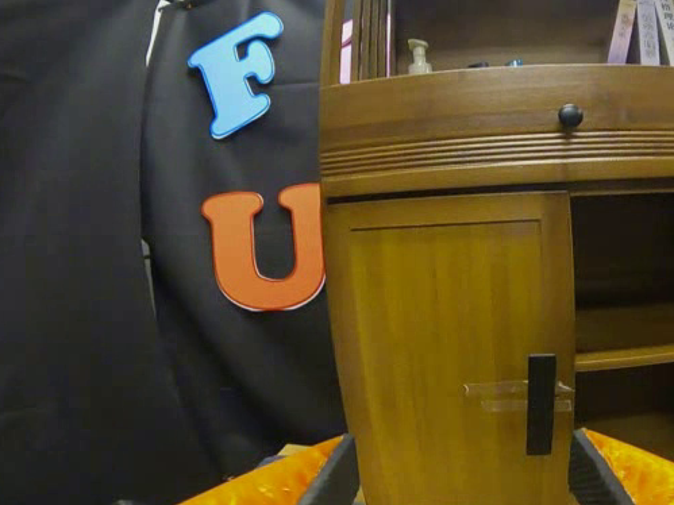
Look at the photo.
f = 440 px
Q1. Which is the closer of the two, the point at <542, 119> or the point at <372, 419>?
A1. point at <542, 119>

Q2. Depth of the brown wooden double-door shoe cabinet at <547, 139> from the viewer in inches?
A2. 14.5

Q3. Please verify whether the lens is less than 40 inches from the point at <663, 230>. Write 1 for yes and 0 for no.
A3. 1

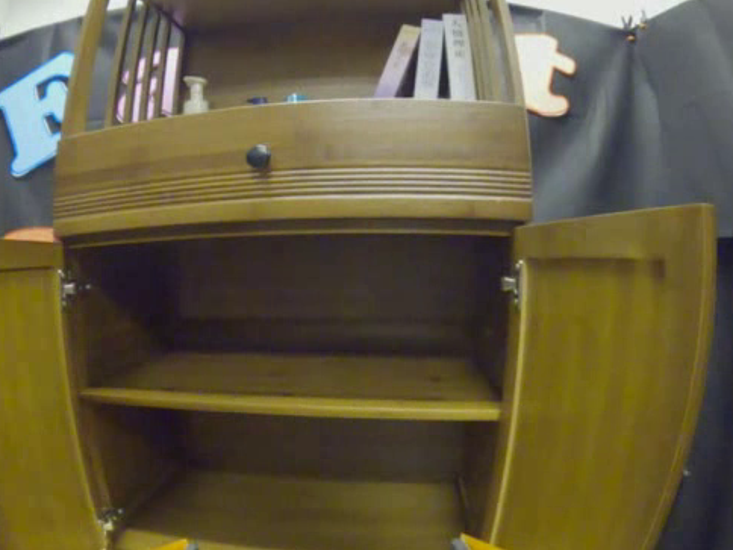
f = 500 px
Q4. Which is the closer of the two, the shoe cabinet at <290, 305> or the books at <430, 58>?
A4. books

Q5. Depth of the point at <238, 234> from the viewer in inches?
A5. 20.4

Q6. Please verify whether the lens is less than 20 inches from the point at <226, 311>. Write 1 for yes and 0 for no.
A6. 0

